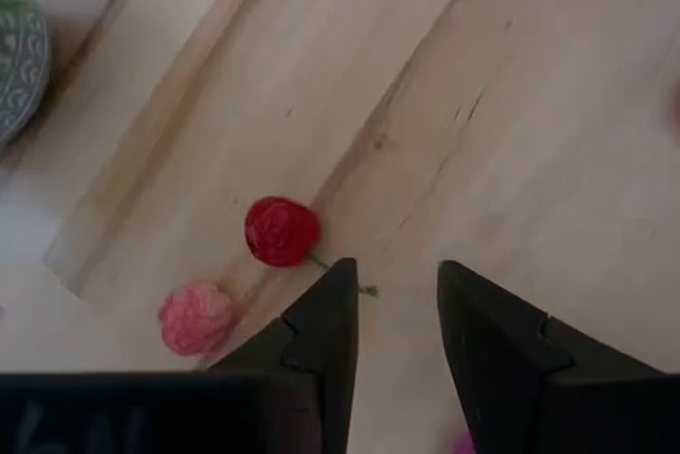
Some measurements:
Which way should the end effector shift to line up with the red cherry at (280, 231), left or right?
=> left
